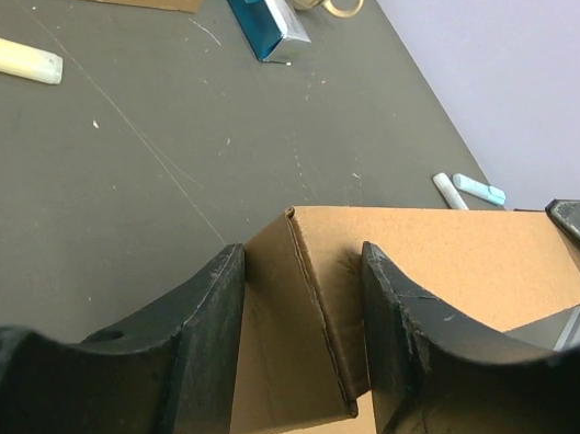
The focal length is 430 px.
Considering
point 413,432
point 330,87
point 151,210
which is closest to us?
point 413,432

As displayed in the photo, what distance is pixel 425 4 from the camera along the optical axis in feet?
2.489

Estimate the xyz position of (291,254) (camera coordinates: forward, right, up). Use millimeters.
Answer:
(137, 0, -12)

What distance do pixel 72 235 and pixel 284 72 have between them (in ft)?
1.001

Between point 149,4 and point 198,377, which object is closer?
point 198,377

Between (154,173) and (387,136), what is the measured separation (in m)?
0.339

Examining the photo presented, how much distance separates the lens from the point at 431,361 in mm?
64

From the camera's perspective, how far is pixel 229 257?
0.131 m

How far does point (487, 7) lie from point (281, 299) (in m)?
0.745

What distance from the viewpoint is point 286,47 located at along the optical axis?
460 mm

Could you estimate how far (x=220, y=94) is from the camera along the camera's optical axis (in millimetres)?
404

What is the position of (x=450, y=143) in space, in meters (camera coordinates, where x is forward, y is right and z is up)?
(0.673, 0.256, 0.118)

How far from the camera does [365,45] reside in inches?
25.27

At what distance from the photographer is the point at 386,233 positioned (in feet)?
0.534

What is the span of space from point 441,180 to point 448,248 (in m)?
0.418

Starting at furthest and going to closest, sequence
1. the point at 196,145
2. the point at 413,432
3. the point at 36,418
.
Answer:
1. the point at 196,145
2. the point at 413,432
3. the point at 36,418

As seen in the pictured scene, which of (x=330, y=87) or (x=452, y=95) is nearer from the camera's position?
(x=330, y=87)

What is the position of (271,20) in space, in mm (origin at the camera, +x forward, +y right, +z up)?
(447, -20, 210)

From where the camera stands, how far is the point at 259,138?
40.9 cm

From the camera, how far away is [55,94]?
302 millimetres

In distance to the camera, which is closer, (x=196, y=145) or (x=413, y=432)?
(x=413, y=432)

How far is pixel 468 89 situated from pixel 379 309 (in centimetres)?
74.5

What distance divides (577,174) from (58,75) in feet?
2.342
